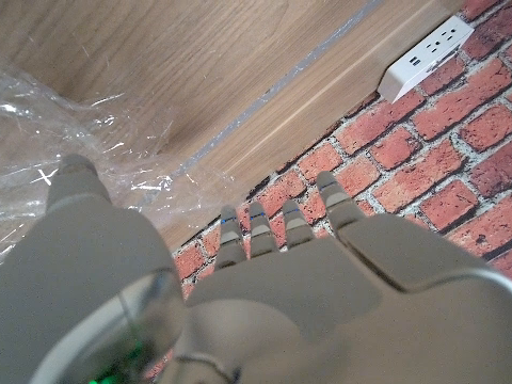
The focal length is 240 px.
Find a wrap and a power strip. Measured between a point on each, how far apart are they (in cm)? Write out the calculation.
Wrap: pixel (8, 160), depth ~ 18.1 cm
Power strip: pixel (429, 48), depth ~ 43.4 cm
Offset across the image ~ 58.3 cm
Depth offset = 43.4 - 18.1 = 25.3 cm
Straight-line distance = sqrt(offset across the image**2 + depth offset**2) = sqrt(58.3**2 + 25.3**2) = 63.6 cm
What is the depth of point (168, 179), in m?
0.328
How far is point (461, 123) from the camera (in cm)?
47.5
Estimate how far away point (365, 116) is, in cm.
52.9
